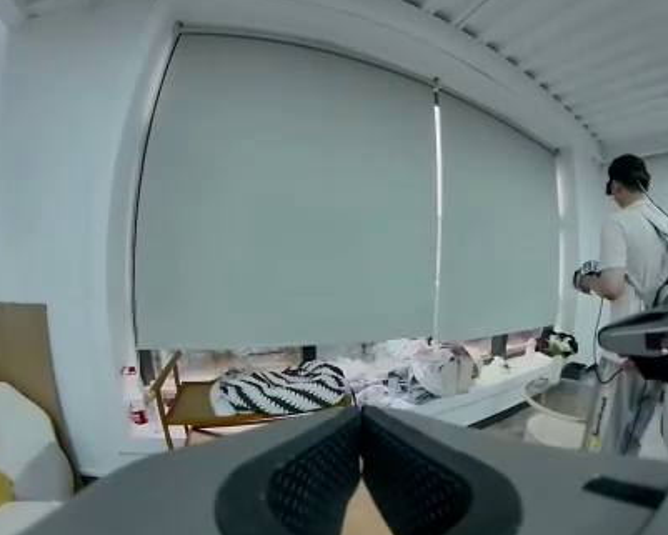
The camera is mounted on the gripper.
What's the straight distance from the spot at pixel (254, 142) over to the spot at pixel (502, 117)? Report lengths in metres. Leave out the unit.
1.99

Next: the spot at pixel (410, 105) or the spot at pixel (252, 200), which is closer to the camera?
spot at pixel (252, 200)

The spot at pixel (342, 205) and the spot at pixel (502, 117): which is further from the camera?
spot at pixel (502, 117)

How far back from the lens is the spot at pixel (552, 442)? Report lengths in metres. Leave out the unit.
0.95

